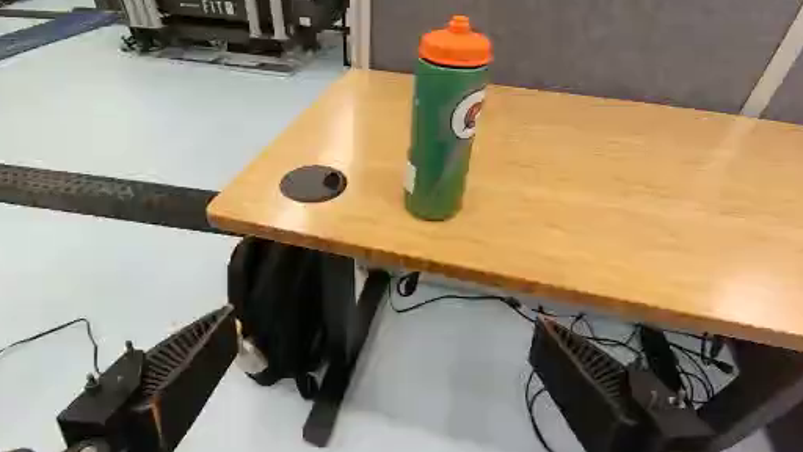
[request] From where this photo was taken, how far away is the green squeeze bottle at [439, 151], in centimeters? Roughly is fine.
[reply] Around 39 centimeters.
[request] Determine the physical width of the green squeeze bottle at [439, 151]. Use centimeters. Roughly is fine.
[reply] It's about 6 centimeters across.
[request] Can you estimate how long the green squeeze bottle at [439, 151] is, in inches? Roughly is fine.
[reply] Maybe 8 inches.
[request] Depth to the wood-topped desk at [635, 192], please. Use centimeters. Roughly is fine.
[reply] Roughly 51 centimeters.
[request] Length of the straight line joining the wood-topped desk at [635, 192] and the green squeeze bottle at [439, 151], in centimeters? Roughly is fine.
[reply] About 31 centimeters apart.
